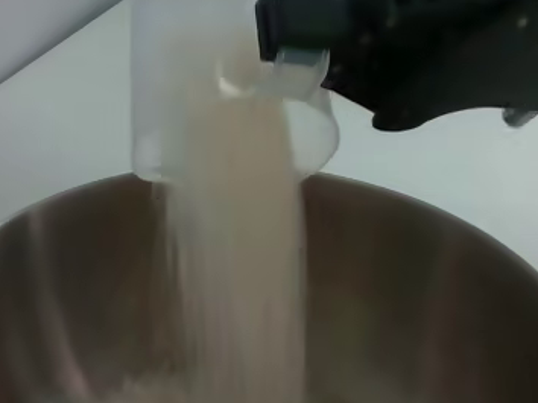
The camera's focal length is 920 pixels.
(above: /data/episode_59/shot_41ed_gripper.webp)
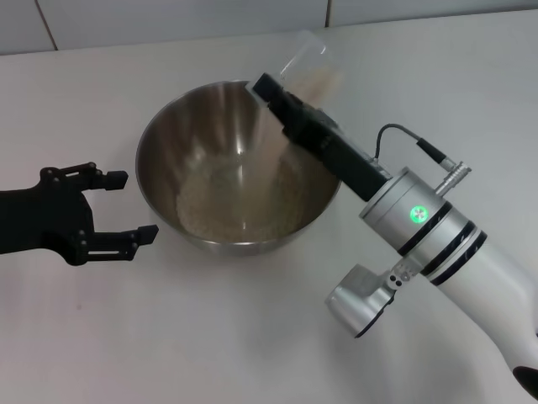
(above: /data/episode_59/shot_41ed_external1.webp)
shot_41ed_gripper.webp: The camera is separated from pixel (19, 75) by 69 cm.
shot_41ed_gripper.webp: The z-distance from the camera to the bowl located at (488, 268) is 35 cm.
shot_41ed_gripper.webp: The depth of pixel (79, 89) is 67 cm.
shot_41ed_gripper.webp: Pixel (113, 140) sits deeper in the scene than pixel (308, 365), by 20 cm.
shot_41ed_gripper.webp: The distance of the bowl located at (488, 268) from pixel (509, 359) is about 3 cm.
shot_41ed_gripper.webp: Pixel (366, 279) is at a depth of 39 cm.
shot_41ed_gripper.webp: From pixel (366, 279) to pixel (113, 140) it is 27 cm.
